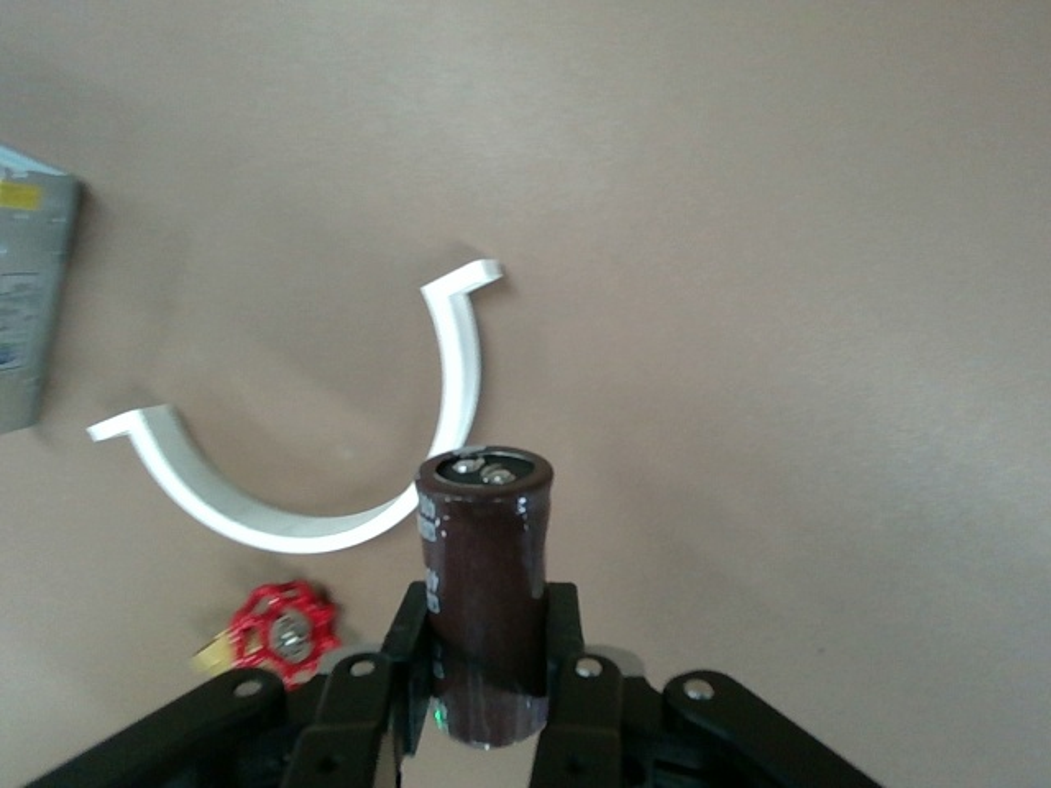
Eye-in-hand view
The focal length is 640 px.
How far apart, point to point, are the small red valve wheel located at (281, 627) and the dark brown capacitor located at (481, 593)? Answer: 19.2 centimetres
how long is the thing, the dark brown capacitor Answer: 6.6 centimetres
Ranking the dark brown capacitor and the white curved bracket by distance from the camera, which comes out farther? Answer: The white curved bracket
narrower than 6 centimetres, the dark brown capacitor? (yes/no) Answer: Yes
